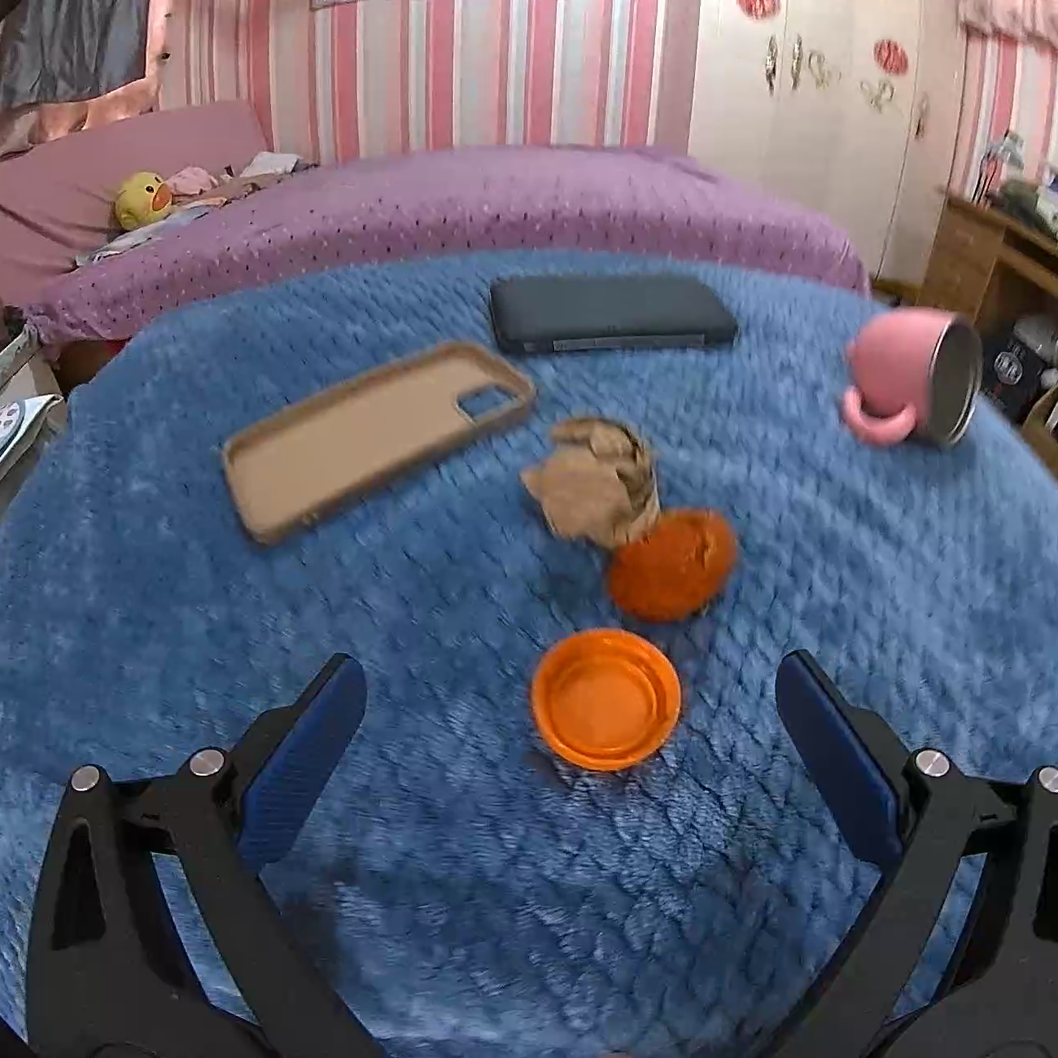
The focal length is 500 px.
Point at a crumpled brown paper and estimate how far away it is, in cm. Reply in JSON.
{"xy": [597, 478], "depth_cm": 15.9}
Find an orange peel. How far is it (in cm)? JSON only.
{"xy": [671, 564], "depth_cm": 15.2}
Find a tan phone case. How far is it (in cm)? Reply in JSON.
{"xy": [378, 436], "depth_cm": 22.0}
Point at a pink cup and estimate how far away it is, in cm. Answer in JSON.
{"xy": [916, 381], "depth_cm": 21.6}
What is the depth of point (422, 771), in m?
0.123
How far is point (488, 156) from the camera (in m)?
1.378
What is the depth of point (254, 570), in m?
0.165
